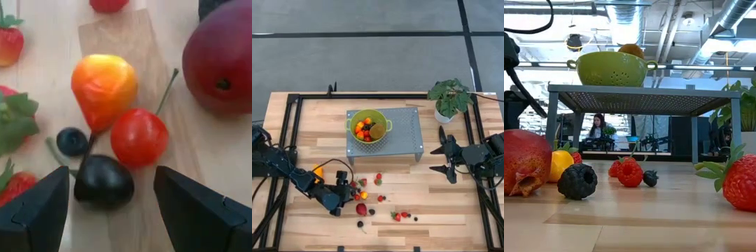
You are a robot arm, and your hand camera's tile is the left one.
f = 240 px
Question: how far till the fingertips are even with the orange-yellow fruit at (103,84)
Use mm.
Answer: Roughly 14 mm.

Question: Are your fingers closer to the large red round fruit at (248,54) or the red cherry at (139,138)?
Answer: The red cherry.

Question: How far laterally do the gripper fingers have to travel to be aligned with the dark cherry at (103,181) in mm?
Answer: Left: 7 mm.

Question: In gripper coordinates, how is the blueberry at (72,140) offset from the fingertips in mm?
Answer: Left: 21 mm, up: 12 mm, forward: 14 mm.

